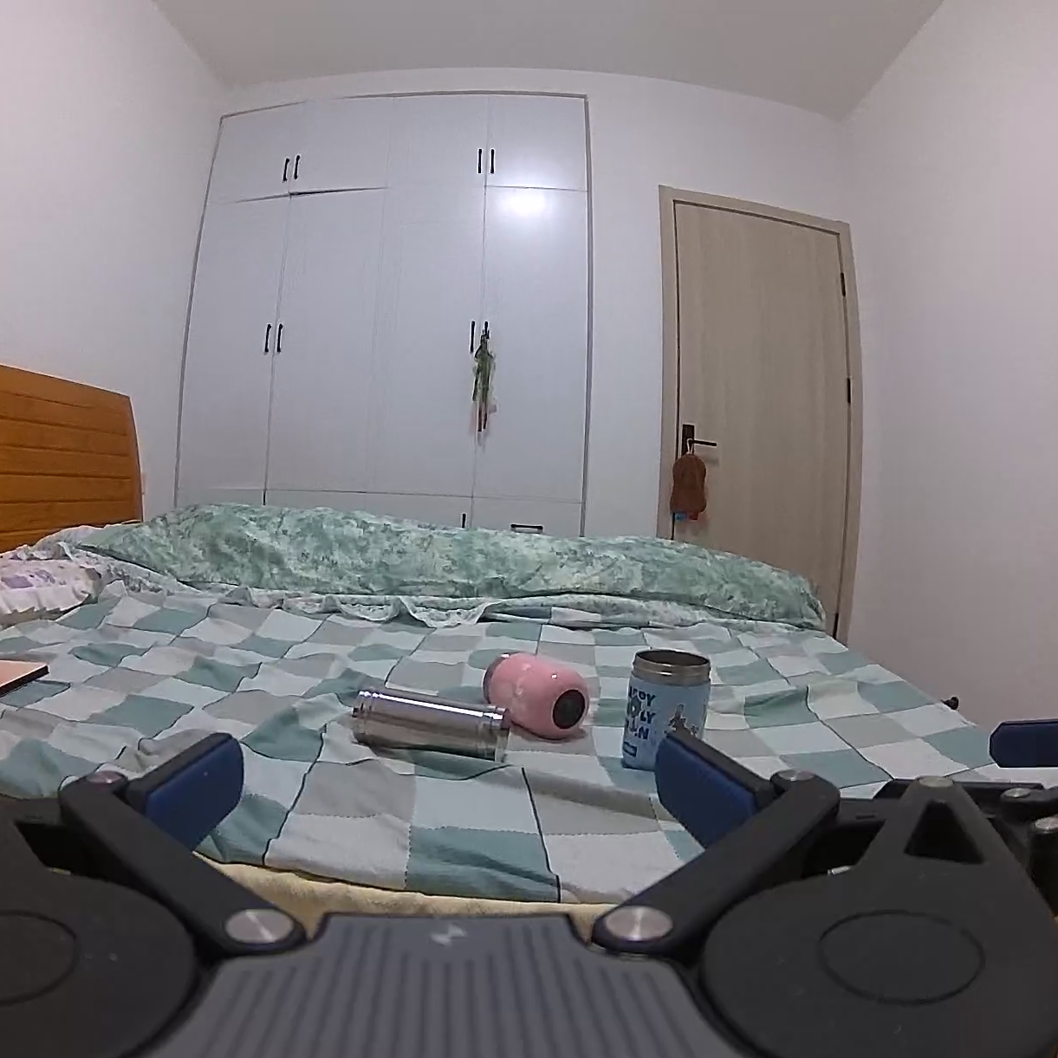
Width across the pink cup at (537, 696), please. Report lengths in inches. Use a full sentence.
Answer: The span of the pink cup at (537, 696) from edge to edge is 3.4 inches.
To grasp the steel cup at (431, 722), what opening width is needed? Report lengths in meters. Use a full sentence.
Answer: The width of the steel cup at (431, 722) is 0.054 meters.
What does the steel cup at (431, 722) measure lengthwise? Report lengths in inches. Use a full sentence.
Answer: The true length of the steel cup at (431, 722), not its pixel size, is 6.3 inches.
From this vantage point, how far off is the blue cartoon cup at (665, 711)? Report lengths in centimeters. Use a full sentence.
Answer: From where the picture was taken, the blue cartoon cup at (665, 711) is about 57.7 centimeters away.
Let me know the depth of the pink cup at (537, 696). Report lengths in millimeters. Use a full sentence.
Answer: The camera is separated from the pink cup at (537, 696) by 692 millimeters.
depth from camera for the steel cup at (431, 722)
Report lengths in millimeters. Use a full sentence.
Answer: The camera is separated from the steel cup at (431, 722) by 618 millimeters.
